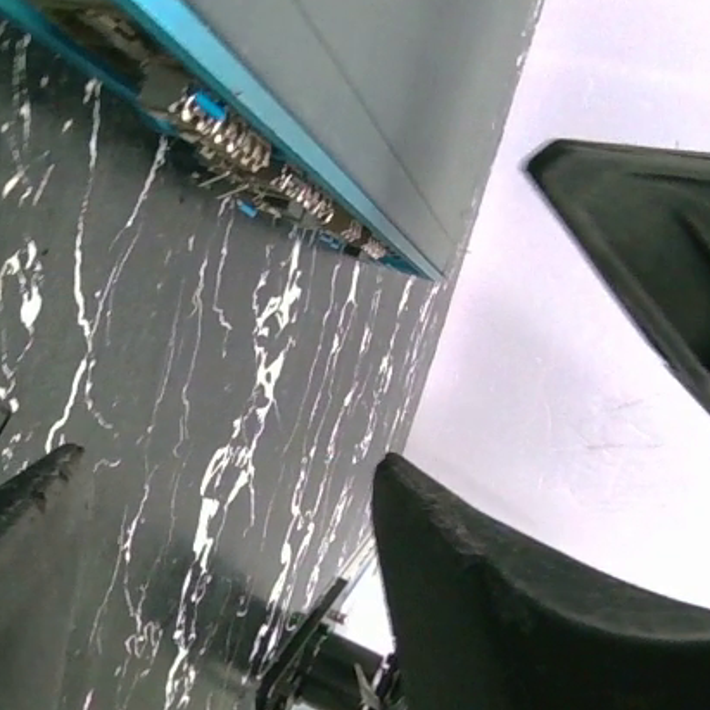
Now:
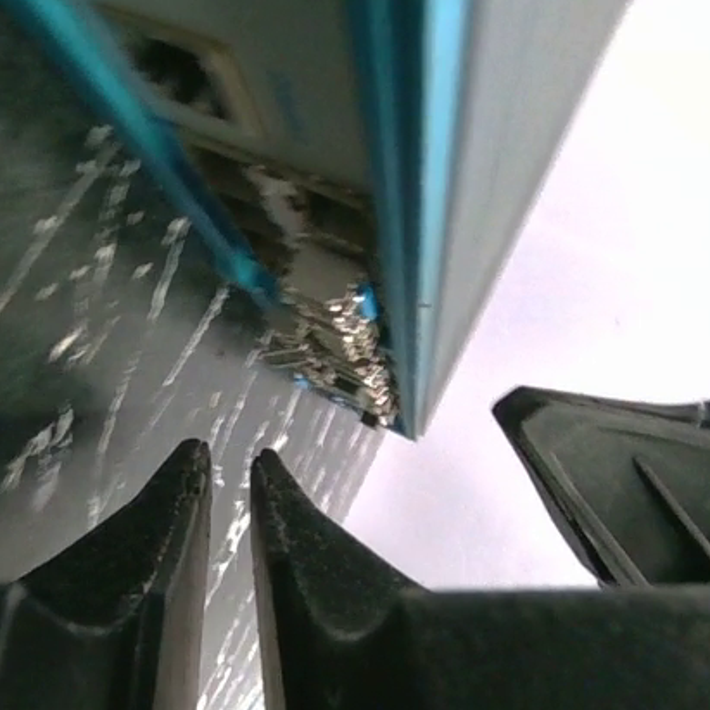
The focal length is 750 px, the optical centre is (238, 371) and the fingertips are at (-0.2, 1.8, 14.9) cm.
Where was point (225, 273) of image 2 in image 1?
[152, 125]
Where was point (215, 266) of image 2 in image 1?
[142, 120]
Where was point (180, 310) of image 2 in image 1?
[118, 159]
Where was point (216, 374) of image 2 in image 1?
[181, 218]
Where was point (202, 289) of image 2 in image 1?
[137, 141]
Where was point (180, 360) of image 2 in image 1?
[136, 204]
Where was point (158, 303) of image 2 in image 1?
[92, 153]
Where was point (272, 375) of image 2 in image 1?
[244, 219]
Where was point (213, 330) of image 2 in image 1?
[166, 179]
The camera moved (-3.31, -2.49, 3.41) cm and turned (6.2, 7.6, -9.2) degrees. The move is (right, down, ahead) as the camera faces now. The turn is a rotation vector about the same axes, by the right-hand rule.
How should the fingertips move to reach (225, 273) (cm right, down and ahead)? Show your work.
In image 1: (152, 125)
Lens distortion: small
Corrected for the turn = (152, 125) rotated by (-6.2, -7.6, 9.2) degrees = (88, 190)
Shift in x = 88 - 225 = -137 px
Pixels from centre = 88 - 238 = -150 px
Depth = (focal length · move right - pixels from centre · move ahead) / shift = (750 · (-3.31) - (-150) · 3.41) / (-137) = (-2482.5 - (-511.5)) / (-137) = -1971 / (-137) = 14.4 cm
Right of the camera = (x - centre x) · depth / focal length = (225 - 238) · 14.4 / 750 = -0.2 cm
Down from the camera = (y - centre y) · depth / focal length = (273 - 371) · 14.4 / 750 = -1.9 cm
From the fingertips = (right, down, depth) - fingertips = (-0.2, -1.9, 14.4) - (-0.2, 1.8, 14.9) = (0.0, -3.7, -0.5) cm
Is that point where the fingertips would close? no
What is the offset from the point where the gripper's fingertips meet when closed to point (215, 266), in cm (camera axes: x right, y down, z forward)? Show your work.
In image 1: (142, 120)
Lens distortion: small
Corrected for the turn = (142, 120) rotated by (-6.2, -7.6, 9.2) degrees = (79, 183)
Shift in x = 79 - 215 = -136 px
Pixels from centre = 79 - 238 = -159 px
Depth = (focal length · move right - pixels from centre · move ahead) / shift = (750 · (-3.31) - (-159) · 3.41) / (-136) = (-2482.5 - (-542.19)) / (-136) = -1940.31 / (-136) = 14.3 cm
Right of the camera = (x - centre x) · depth / focal length = (215 - 238) · 14.3 / 750 = -0.4 cm
Down from the camera = (y - centre y) · depth / focal length = (266 - 371) · 14.3 / 750 = -2.0 cm
From the fingertips = (right, down, depth) - fingertips = (-0.4, -2.0, 14.3) - (-0.2, 1.8, 14.9) = (-0.2, -3.8, -0.6) cm
Is that point where the fingertips would close? no
